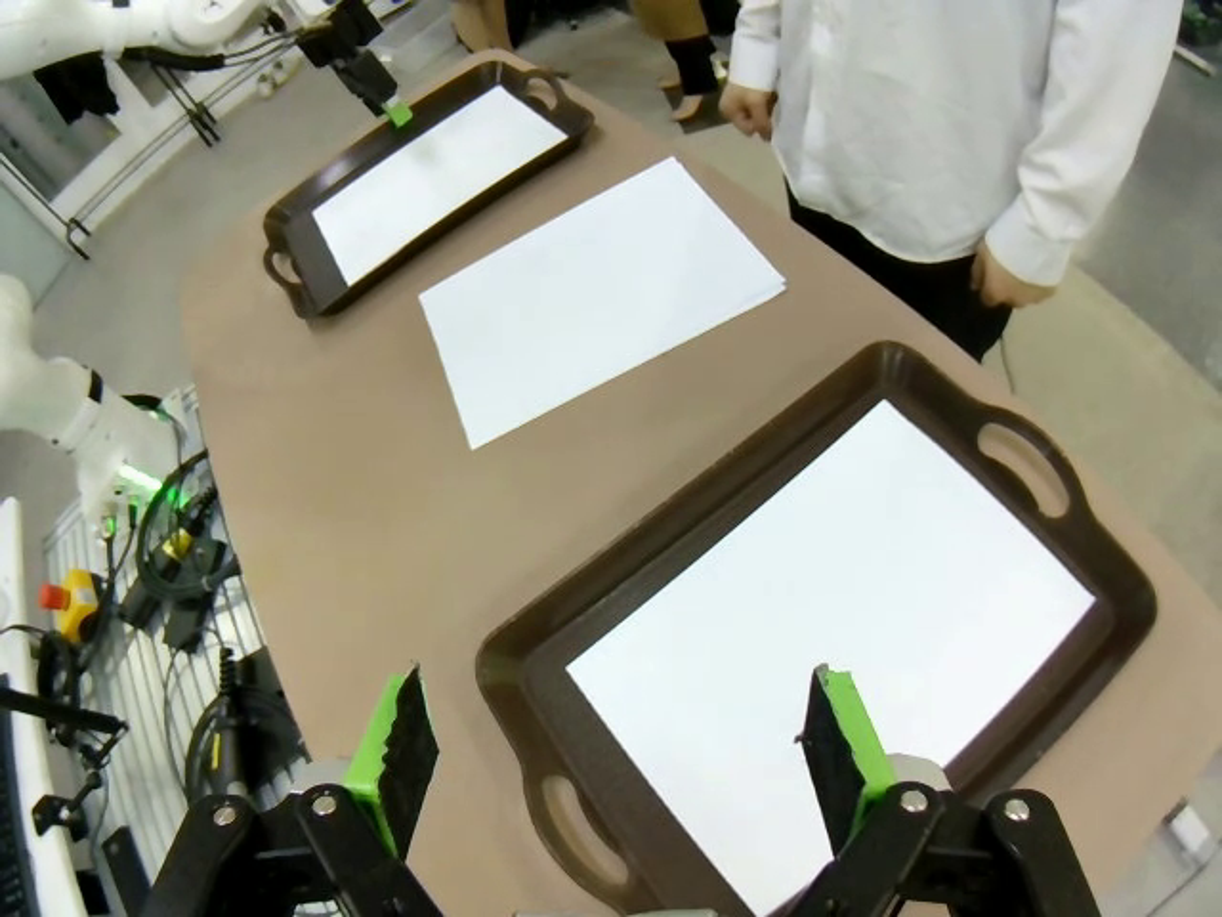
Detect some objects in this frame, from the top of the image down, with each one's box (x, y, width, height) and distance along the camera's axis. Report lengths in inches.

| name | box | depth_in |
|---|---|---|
| brown tray | [263, 61, 331, 258] | 30.2 |
| white paper sheet | [313, 86, 252, 199] | 30.1 |
| white paper sheet | [422, 159, 363, 290] | 23.9 |
| brown tray | [477, 342, 680, 573] | 18.0 |
| white paper sheet | [569, 403, 523, 512] | 16.9 |

